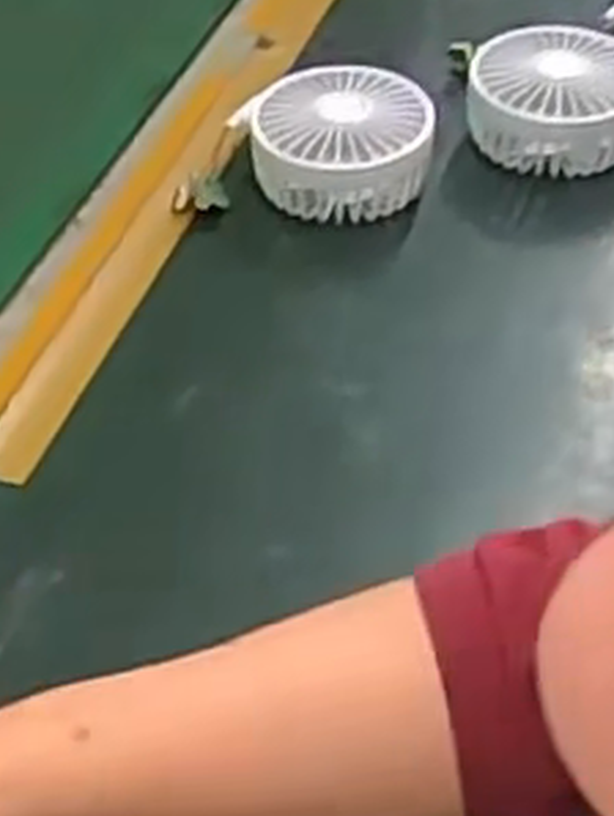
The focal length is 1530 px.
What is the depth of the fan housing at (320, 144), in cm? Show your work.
Edge pixels: (228, 123), (436, 123)
Physical span: about 10.4 cm
Span in the image = 436 - 228 = 208 px
Depth = focal length * physical span / span in the image = 1530 * 10.4 / 208 = 76.5 cm
